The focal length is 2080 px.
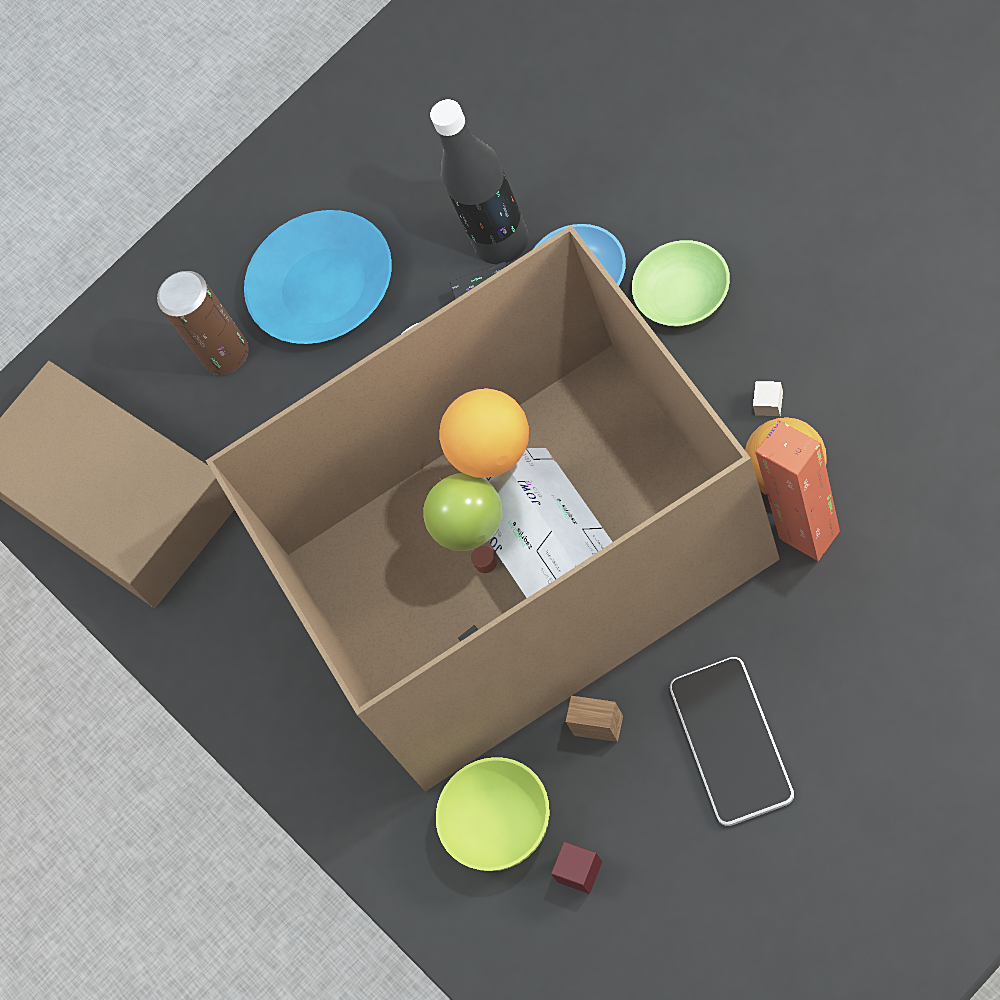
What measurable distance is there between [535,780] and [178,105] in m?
1.92

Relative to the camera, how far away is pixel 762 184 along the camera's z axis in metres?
2.15

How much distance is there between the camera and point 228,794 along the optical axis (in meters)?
2.93

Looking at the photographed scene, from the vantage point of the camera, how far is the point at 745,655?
193.6 centimetres

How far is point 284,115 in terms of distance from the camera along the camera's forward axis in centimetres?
233.3

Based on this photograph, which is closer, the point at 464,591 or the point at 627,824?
the point at 627,824

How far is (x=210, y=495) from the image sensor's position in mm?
2082

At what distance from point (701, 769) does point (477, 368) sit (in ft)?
1.45

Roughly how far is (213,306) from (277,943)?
1070 millimetres

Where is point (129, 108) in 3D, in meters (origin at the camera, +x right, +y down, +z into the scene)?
(-0.626, -0.661, 3.509)

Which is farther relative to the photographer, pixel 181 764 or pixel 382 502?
pixel 181 764

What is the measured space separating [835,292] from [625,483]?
288mm

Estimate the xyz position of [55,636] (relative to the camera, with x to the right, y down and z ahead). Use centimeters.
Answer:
(-66.5, 20.4, 310.8)

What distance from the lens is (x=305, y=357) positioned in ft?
7.18

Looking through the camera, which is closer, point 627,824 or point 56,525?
point 627,824

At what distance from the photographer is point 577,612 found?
6.000 feet

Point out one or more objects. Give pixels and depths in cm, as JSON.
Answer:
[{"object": "box", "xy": [798, 489], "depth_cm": 182.0}, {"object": "block", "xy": [767, 398], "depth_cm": 201.9}]

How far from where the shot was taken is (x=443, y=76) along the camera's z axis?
7.560 feet
